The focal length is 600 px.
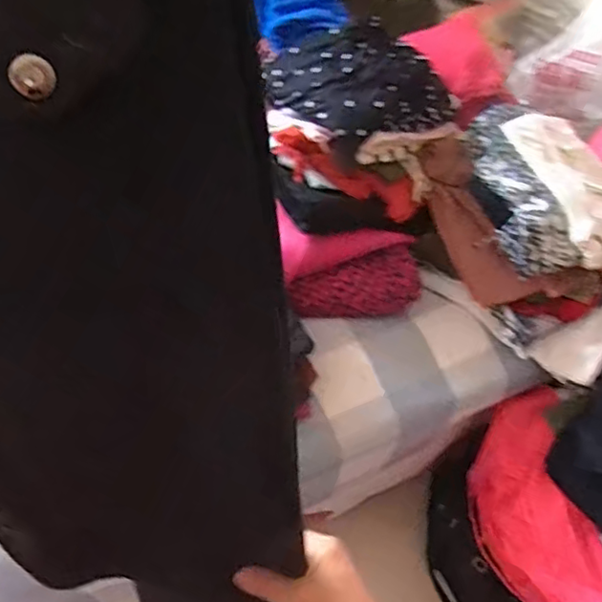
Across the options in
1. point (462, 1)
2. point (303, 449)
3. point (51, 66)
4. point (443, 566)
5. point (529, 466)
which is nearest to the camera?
point (51, 66)

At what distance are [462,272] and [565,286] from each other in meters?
0.155

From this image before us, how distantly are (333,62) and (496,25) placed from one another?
2.488 feet

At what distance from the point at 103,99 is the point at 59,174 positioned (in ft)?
0.118

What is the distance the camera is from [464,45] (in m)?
1.040

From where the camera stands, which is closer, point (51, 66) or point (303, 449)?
point (51, 66)

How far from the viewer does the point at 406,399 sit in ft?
3.097

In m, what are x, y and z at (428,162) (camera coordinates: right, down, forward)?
(0.210, -0.228, 0.994)

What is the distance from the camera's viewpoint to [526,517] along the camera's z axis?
101.2 cm

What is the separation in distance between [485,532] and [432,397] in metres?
0.317

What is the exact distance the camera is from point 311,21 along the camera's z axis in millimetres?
1104

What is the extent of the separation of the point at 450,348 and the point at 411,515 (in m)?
0.448

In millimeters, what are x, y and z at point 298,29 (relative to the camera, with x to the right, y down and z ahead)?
(-4, -500, 1109)

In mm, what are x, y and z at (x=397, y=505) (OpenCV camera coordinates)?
(207, 436, 1288)

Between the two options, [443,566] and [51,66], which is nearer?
[51,66]

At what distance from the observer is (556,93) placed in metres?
1.242

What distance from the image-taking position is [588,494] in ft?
3.218

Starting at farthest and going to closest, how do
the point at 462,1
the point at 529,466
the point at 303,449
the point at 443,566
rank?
the point at 462,1, the point at 443,566, the point at 529,466, the point at 303,449

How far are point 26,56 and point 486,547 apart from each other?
111.4 cm

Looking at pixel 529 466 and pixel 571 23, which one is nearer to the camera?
pixel 529 466

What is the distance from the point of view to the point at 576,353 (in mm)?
1002

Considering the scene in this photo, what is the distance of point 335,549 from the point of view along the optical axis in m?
0.458

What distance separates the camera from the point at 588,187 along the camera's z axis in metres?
0.887
